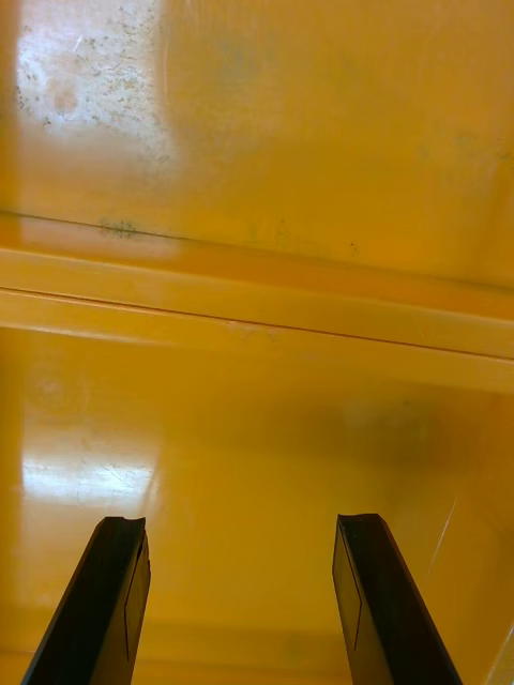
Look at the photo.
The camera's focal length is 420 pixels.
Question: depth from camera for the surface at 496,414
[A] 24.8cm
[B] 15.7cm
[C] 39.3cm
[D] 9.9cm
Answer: [A]

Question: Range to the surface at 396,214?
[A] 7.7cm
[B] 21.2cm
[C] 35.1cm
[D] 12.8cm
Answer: [B]

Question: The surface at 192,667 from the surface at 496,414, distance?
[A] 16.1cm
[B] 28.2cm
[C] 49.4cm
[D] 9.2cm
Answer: [B]

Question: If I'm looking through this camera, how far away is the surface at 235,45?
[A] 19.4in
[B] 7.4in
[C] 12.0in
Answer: [B]

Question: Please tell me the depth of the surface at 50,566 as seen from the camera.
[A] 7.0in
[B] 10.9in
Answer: [B]

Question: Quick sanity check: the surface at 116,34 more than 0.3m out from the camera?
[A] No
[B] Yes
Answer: [A]

